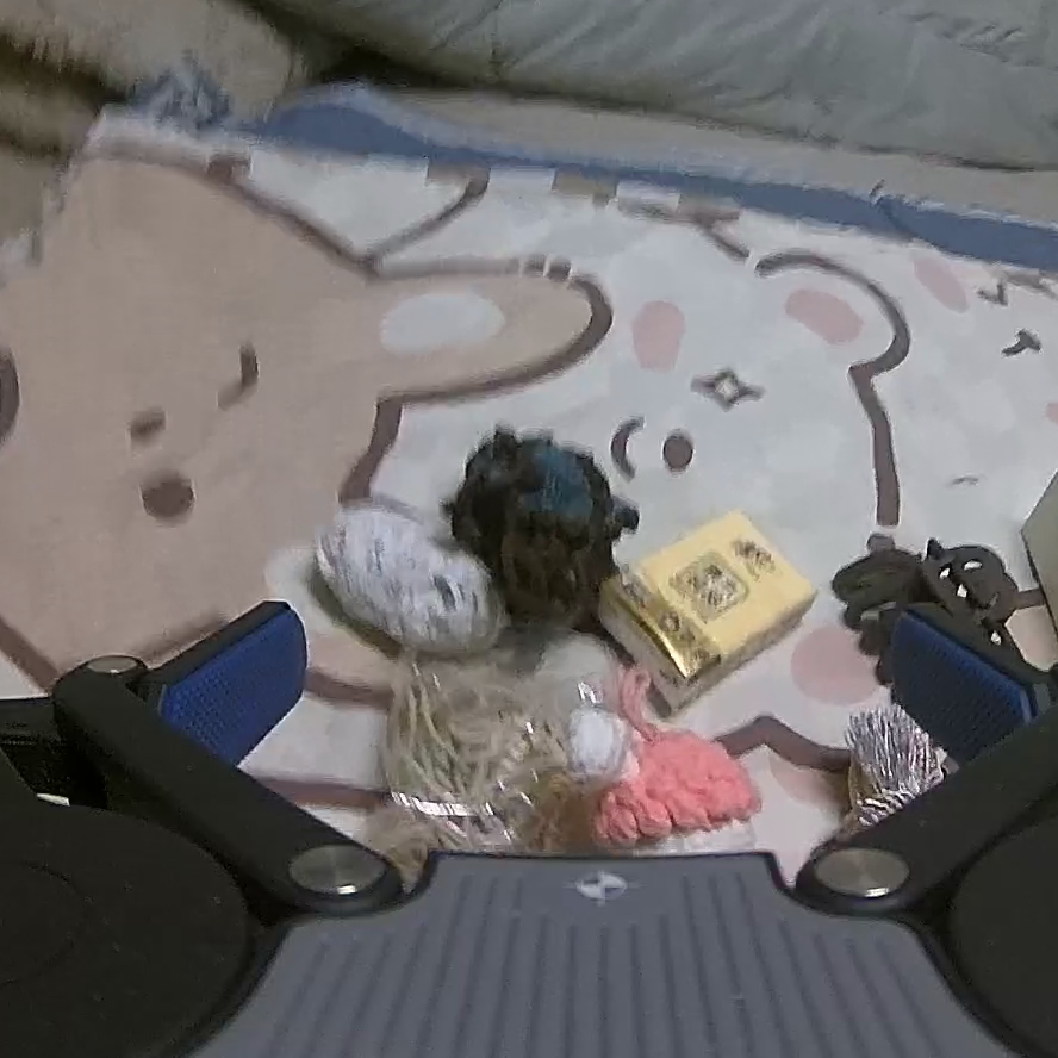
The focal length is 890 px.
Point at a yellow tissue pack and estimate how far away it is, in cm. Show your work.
Position in the image: (709, 602)
Edge pixels: (666, 547), (747, 660)
Size in pixels = sqrt((747 - 666)**2 + (660 - 547)**2) = 139 px
Physical size ~ 5.5 cm
Distance from the camera = focal length * physical size / size in pixels = 890 * 5.5 / 139 = 35.2 cm
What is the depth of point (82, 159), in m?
0.48
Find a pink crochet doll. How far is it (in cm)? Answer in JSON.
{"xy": [676, 789], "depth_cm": 24.7}
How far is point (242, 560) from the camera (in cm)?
34.8
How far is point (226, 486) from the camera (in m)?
0.38
